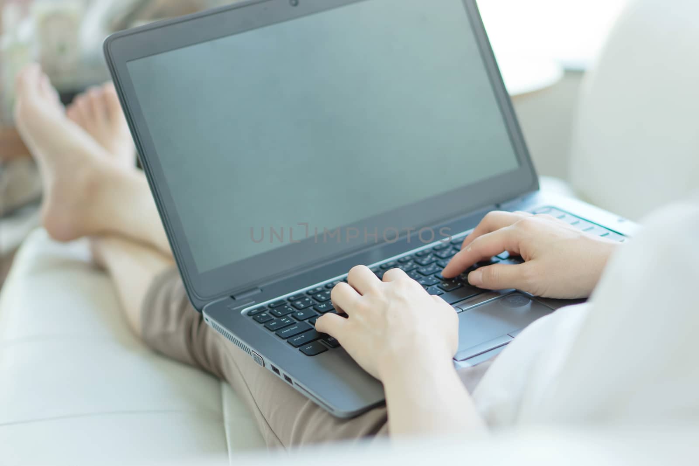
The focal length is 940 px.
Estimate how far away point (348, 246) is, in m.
0.849
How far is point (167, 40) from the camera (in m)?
0.791
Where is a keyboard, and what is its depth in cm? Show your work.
Position in the image: (412, 263)
Edge pixels: (255, 321), (621, 235)
Span in the image = sqrt((621 - 255)^2 + (321 - 235)^2) = 376 px
Physical span: about 31.0 cm
Distance from the camera = focal length * physical span / span in the image = 940 * 31.0 / 376 = 77.5 cm
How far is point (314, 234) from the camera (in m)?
0.838
